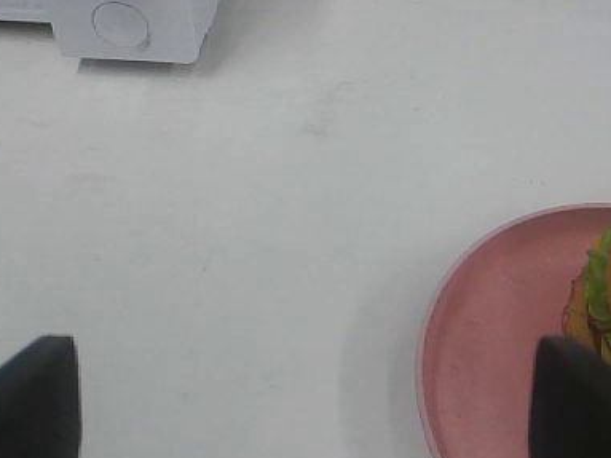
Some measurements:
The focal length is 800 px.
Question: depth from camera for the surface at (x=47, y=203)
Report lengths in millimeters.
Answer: ~468 mm

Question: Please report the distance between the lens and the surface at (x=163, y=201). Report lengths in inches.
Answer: ~18.4 in

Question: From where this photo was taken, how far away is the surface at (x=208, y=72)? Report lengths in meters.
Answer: ~0.541 m

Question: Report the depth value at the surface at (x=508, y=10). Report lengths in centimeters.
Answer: ~58.1 cm

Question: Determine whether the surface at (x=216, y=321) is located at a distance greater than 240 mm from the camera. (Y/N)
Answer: Y

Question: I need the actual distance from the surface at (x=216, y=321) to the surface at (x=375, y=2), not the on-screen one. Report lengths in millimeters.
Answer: ~297 mm

